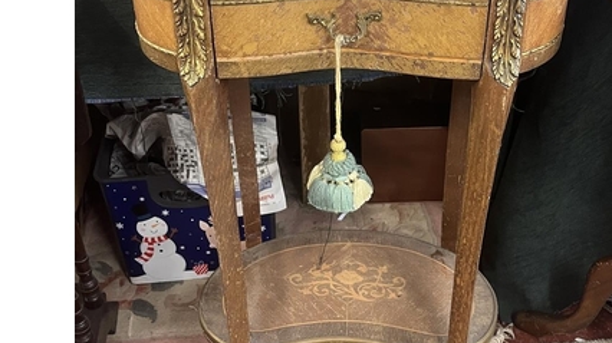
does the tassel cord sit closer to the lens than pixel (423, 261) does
yes

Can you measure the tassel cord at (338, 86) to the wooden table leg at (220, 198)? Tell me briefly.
My estimate is 0.21 m.

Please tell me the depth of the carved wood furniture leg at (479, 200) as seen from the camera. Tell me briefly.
Depth: 1.30 m.

